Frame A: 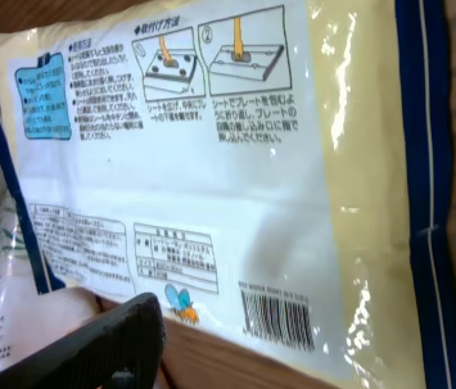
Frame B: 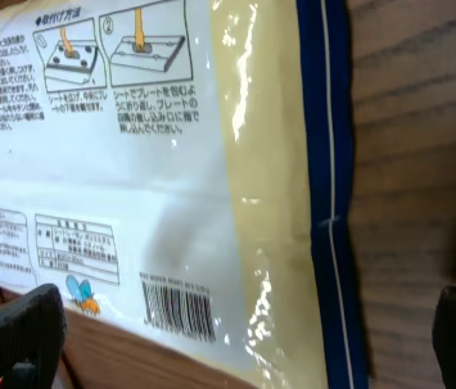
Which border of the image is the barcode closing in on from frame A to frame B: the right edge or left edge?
Left edge
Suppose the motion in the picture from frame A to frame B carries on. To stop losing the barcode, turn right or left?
Left
